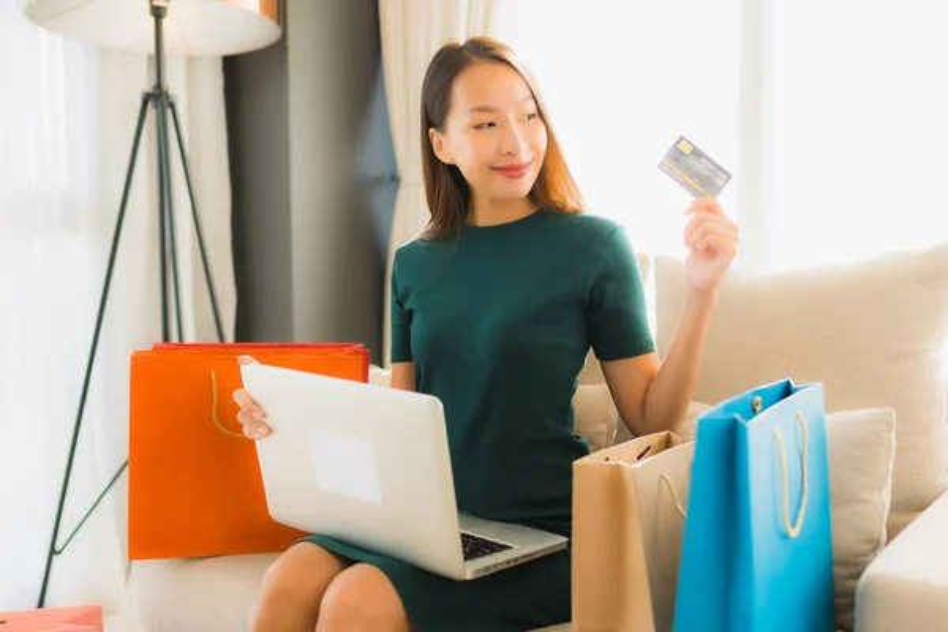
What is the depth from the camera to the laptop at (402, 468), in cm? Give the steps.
Edge pixels: (256, 441), (566, 540)
Actual size parallel to the image plane ≈ 39.4 cm
Size in the image = √((566 − 256)² + (540 − 441)²) = 325 px
Focal length ≈ 860 px
Depth = focal length × actual size / size in the image = 860 × 39.4 / 325 = 104.3 cm
